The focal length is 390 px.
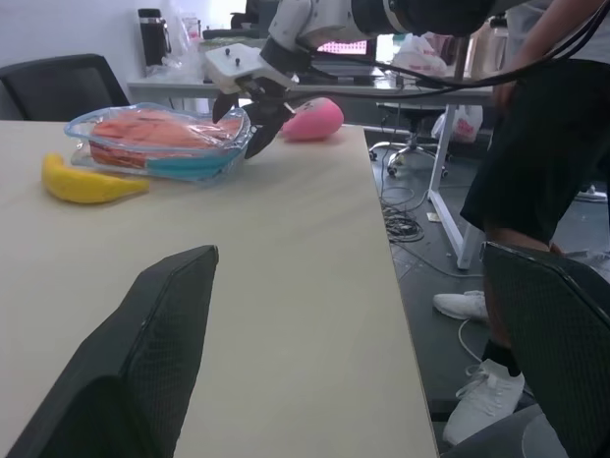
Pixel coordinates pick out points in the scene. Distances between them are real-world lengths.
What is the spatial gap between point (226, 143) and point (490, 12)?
0.293 metres

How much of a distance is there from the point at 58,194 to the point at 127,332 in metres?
0.428

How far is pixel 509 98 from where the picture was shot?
32.46 inches

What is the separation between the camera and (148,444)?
0.061m

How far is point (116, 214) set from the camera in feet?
1.312

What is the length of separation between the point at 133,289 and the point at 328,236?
0.306 m

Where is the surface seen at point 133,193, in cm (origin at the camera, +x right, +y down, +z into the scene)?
(-19.7, -4.1, 44.2)

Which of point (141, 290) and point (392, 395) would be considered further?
point (392, 395)

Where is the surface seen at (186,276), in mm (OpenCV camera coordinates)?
(-24, 10, 80)

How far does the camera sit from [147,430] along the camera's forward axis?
6.0cm

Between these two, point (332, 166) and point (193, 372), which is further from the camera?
point (332, 166)

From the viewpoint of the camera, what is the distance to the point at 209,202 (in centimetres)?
43.1

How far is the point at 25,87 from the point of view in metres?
0.859

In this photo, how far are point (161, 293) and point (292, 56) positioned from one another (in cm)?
42.6

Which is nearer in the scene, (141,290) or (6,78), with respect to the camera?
(141,290)

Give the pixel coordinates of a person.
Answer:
[543,141]

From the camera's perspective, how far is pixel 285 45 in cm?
43.1

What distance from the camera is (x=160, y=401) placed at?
2.55 inches
